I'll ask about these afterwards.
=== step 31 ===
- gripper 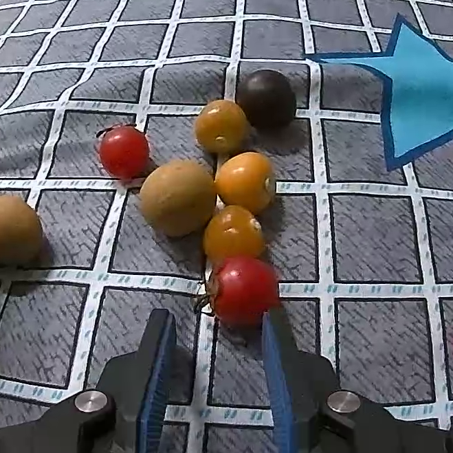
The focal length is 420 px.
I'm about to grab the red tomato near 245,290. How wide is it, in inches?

Approximately 0.8 inches.

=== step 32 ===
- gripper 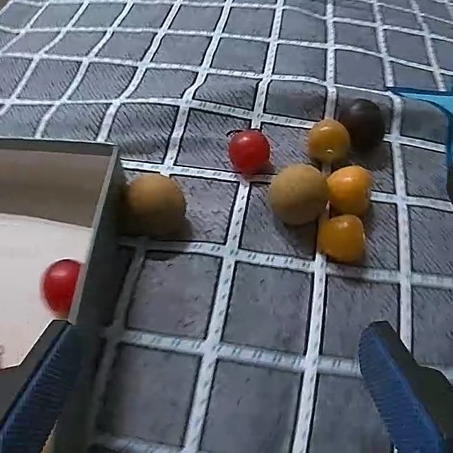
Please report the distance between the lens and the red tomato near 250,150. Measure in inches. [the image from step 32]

Looks like 7.8 inches.

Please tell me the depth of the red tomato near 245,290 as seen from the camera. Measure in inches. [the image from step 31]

4.8 inches or so.

